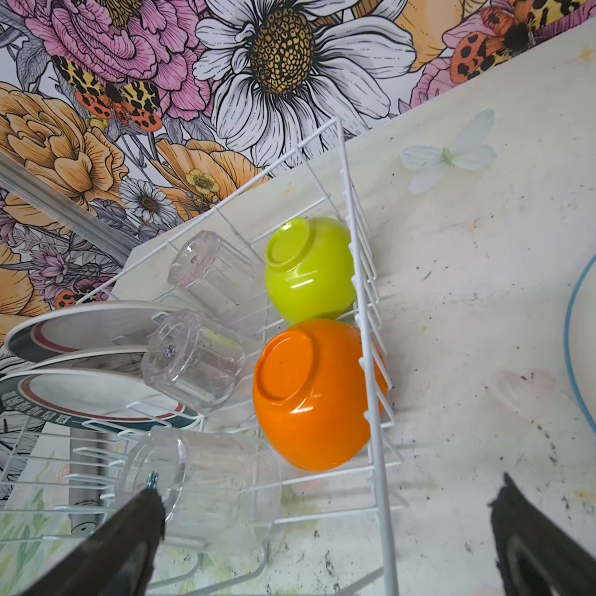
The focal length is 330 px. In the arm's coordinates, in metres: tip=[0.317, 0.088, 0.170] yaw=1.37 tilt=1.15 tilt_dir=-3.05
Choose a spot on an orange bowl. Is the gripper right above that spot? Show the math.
Orange bowl: at (311, 398)
Where the gripper would land: (466, 534)
Gap right in the image ≈ -0.066 m
Gap up in the image ≈ 0.072 m
Image right, in the arm's axes = (cos(yaw), sin(yaw)) = (cos(1.37), sin(1.37)) = (0.199, 0.980)
Image up, in the arm's axes = (-sin(yaw), cos(yaw)) = (-0.980, 0.199)
Move = gap right × image right + gap up × image up = -0.066 × (0.199, 0.980) + 0.072 × (-0.980, 0.199) = (-0.084, -0.050) m
Target = tip + move = (0.317, 0.088) + (-0.084, -0.050) = (0.233, 0.038) m
Distance to move = √((-0.084)² + (-0.050)²) = 0.098 m
Lined up (within 0.02 m)? 0.098 ≥ 0.02, so no
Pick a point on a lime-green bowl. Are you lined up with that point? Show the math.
Lime-green bowl: at (306, 269)
Where the gripper would land: (466, 534)
Gap right in the image ≈ -0.074 m
Gap up in the image ≈ 0.187 m
Image right, in the arm's axes = (cos(yaw), sin(yaw)) = (cos(1.37), sin(1.37)) = (0.199, 0.980)
Image up, in the arm's axes = (-sin(yaw), cos(yaw)) = (-0.980, 0.199)
Move = gap right × image right + gap up × image up = -0.074 × (0.199, 0.980) + 0.187 × (-0.980, 0.199) = (-0.198, -0.035) m
Target = tip + move = (0.317, 0.088) + (-0.198, -0.035) = (0.119, 0.053) m
Distance to move = √((-0.198)² + (-0.035)²) = 0.201 m
Lined up (within 0.02 m)? 0.201 ≥ 0.02, so no
